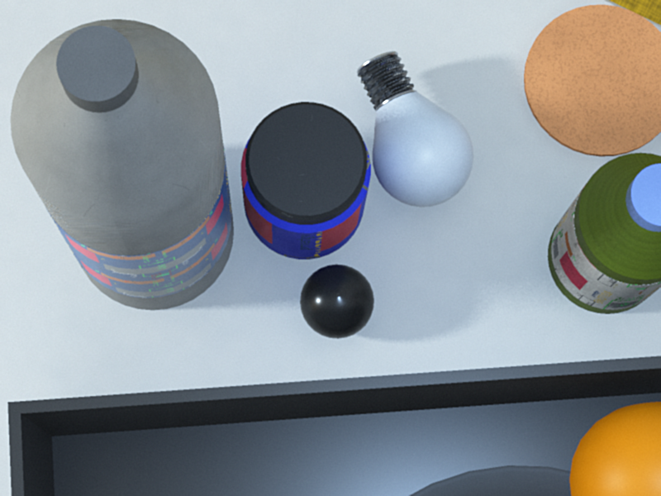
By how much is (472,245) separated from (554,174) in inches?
2.42

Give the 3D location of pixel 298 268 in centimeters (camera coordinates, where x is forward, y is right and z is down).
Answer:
(98.0, -1.7, 1.1)

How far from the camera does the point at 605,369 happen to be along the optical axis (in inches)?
33.57

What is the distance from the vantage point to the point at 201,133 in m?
0.743

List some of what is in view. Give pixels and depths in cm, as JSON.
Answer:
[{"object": "bulb", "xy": [414, 137], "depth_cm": 94.1}, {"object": "jar", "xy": [305, 180], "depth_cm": 89.0}]

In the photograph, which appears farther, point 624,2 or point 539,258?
point 624,2

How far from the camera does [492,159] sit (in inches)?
39.18

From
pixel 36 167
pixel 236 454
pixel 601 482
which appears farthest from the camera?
pixel 236 454

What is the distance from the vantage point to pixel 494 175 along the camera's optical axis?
0.994 metres

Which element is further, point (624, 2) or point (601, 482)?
point (624, 2)

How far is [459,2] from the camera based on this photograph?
101.3cm

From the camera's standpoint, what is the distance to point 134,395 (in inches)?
33.24

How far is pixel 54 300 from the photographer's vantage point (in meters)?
0.973

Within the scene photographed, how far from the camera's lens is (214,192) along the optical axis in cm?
80.9

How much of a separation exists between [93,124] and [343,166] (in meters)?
0.216

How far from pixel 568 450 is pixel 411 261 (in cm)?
13.3

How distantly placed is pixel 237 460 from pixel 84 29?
0.342 meters

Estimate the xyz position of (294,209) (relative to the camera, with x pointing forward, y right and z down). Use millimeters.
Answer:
(887, -18, -19)
